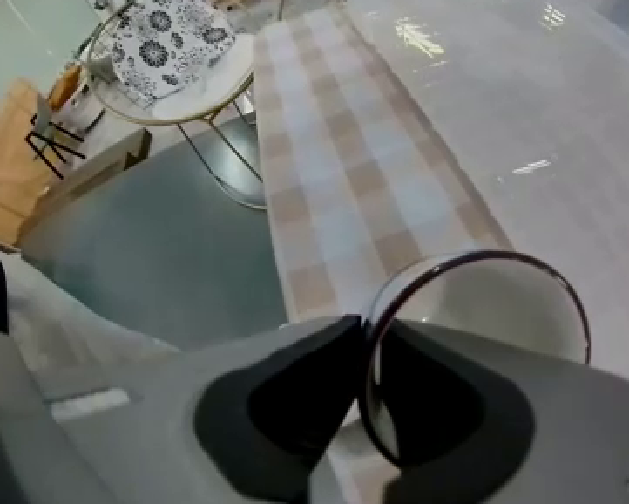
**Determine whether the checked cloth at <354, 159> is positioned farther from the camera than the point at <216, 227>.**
Nope.

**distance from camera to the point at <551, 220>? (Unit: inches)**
It's roughly 6.4 in from the lens.

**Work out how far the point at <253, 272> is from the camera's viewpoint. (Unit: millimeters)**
It's roughly 1045 mm from the lens.

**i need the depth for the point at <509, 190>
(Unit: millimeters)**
Approximately 179 mm.

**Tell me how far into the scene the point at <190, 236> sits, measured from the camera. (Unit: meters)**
1.163 m or so.

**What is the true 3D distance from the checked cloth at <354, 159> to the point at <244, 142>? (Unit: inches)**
Roughly 46.6 in.

